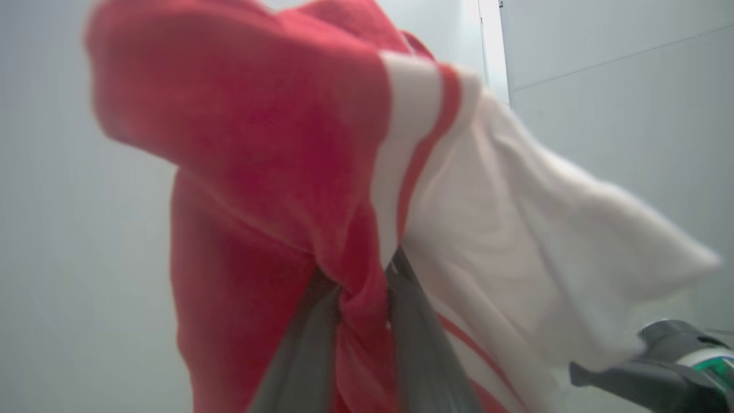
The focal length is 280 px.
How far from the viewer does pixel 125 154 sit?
0.496 metres

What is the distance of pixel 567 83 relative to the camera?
887 mm

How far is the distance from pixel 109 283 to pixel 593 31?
139.9cm

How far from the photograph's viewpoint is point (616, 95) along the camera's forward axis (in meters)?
0.810

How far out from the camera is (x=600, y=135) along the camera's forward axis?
2.778 feet

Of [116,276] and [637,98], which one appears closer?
[116,276]

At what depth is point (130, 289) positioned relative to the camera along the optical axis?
497mm

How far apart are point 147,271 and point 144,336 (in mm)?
124

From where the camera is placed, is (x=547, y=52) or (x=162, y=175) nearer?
(x=162, y=175)

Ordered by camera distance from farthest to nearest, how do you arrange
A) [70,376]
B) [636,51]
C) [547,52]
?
1. [547,52]
2. [636,51]
3. [70,376]

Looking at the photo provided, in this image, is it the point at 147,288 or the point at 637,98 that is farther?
the point at 637,98

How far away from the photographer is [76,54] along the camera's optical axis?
44.6 cm

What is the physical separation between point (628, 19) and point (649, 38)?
86 mm

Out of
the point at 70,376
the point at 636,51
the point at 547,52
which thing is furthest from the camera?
the point at 547,52

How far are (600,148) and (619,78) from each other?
21.0 cm

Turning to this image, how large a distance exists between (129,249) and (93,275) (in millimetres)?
66

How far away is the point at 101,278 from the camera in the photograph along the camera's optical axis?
0.469 m

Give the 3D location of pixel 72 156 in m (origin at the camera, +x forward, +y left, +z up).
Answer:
(0.445, 0.496, 0.105)

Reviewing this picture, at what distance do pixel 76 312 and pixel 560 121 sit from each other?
1.319m

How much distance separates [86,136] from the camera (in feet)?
1.503

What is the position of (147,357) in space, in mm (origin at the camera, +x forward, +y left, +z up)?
(511, 416, -262)

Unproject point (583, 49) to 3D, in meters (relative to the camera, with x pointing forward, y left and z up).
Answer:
(0.847, -0.685, 0.539)

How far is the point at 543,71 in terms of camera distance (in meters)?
0.927
